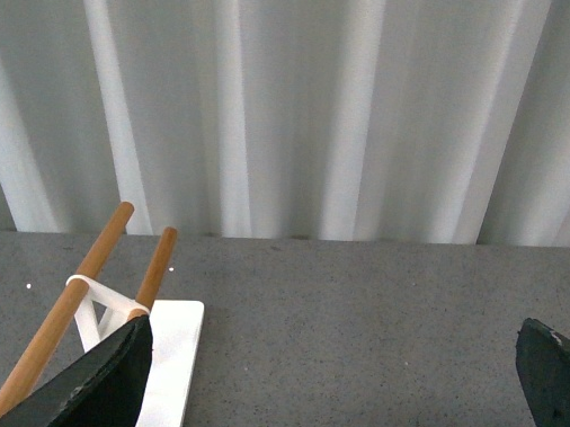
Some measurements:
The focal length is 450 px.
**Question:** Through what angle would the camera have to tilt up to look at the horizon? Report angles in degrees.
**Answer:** 28°

